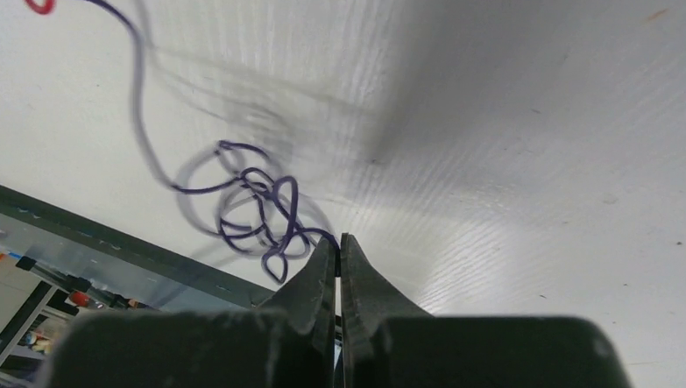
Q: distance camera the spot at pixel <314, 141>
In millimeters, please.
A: Approx. 137 millimeters.
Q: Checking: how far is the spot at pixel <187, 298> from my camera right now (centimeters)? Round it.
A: Approx. 53 centimeters.
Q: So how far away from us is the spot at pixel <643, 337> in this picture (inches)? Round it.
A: Approx. 7 inches.
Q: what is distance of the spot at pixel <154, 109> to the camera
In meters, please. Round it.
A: Approx. 0.15 meters.
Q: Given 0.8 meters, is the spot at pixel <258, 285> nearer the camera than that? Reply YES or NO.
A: YES.
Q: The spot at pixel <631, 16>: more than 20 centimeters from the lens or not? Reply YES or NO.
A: NO.
